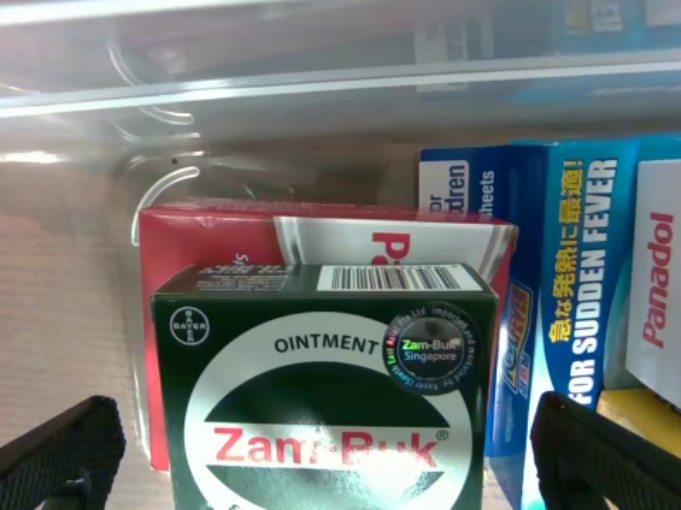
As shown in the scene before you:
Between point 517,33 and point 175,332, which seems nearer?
point 175,332

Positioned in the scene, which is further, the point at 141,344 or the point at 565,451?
the point at 141,344

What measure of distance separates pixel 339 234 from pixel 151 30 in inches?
3.42

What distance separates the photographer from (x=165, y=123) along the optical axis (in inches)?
5.34

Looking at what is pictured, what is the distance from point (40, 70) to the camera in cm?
13.2

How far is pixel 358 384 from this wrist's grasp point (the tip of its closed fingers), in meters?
0.02

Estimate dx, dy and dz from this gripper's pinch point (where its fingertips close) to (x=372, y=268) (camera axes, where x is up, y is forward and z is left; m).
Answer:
(0.031, 0.006, -0.013)

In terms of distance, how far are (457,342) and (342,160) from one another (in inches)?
2.86

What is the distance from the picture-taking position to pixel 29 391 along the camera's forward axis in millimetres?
150

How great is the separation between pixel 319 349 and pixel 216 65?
0.307 feet

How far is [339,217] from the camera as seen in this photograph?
10.6 centimetres

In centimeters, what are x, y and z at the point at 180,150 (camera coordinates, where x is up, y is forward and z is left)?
(3.2, 13.7, 4.8)

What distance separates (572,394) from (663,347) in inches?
0.96

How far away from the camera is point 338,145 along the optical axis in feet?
0.45

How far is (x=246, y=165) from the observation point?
0.453ft

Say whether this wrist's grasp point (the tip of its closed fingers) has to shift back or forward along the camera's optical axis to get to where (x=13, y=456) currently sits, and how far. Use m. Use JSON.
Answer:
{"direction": "back", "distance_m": 0.030}

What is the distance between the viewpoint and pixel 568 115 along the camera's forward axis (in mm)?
137

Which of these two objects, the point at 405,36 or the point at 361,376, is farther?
the point at 405,36

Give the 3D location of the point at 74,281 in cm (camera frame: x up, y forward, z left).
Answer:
(-0.8, 14.4, 8.6)

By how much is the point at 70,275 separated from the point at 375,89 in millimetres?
112

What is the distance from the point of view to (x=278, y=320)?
83 mm

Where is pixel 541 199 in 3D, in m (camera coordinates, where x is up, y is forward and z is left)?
(0.013, 0.109, -0.046)

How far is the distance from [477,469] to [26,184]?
0.486ft

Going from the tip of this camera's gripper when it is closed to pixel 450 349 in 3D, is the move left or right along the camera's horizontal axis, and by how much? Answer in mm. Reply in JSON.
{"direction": "right", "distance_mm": 26}

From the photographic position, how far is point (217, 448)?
0.09 metres
